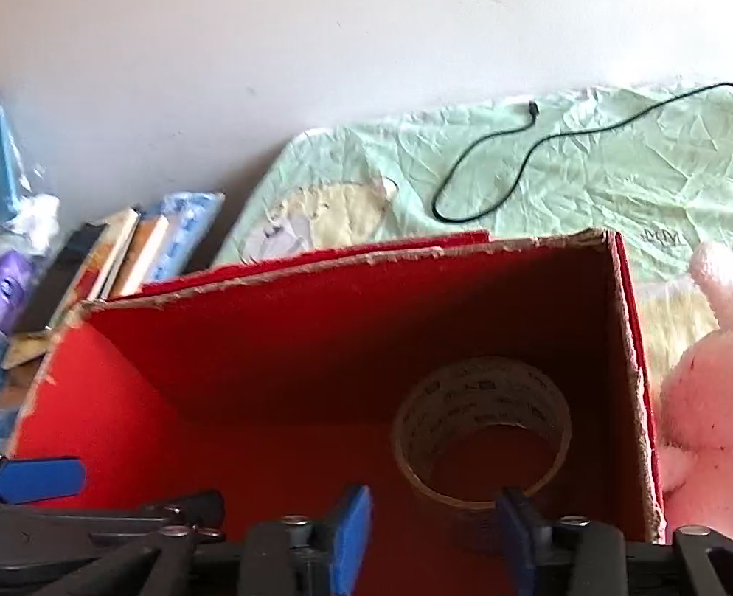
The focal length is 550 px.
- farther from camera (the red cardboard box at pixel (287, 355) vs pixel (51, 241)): pixel (51, 241)
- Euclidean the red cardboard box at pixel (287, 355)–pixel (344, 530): 16.5 cm
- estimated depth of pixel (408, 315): 22.7 cm
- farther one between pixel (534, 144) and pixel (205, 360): pixel (534, 144)
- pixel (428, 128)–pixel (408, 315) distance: 39.0 cm
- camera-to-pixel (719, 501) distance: 17.3 cm
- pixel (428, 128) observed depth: 56.5 cm
